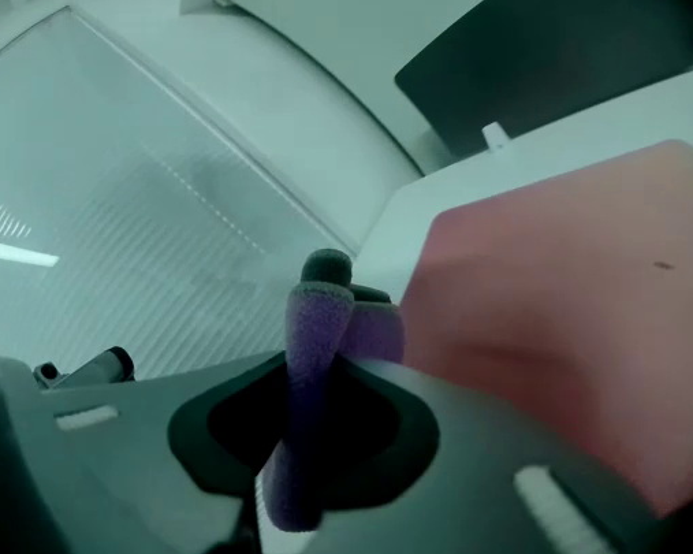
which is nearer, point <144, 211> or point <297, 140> point <144, 211>
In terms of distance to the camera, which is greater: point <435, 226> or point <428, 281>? point <435, 226>
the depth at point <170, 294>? 33.6 cm
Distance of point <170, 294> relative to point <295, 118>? 54.2 cm
